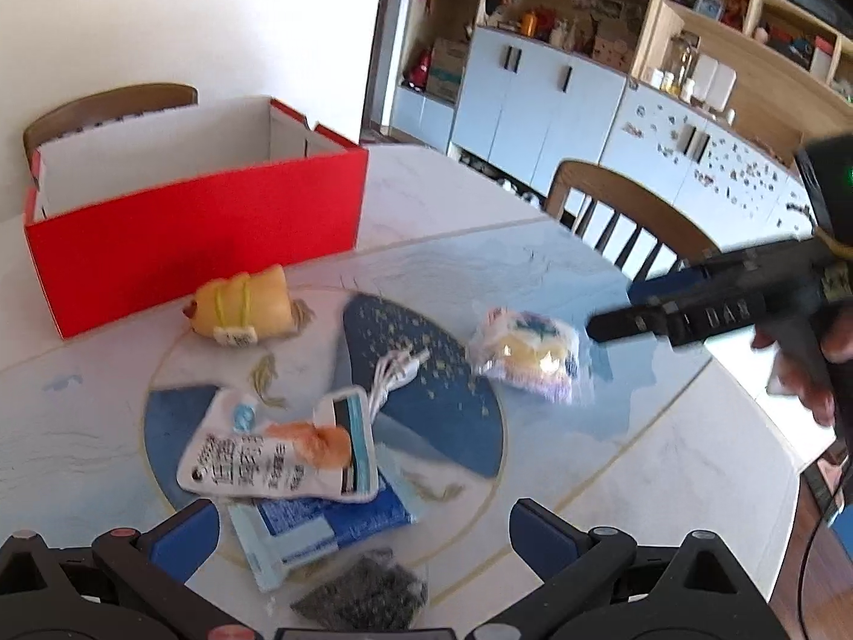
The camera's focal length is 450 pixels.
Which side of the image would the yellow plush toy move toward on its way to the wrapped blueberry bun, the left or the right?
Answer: right
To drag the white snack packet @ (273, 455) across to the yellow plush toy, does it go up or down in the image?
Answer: up
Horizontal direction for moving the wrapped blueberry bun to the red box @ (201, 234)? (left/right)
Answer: left
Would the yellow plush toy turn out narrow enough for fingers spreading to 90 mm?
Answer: yes
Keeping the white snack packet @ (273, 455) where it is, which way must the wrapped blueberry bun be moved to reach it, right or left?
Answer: left
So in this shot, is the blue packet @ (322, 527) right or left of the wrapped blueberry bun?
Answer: left
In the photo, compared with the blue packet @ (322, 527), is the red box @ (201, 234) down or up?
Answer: up
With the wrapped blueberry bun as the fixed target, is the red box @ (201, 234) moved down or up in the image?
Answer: down
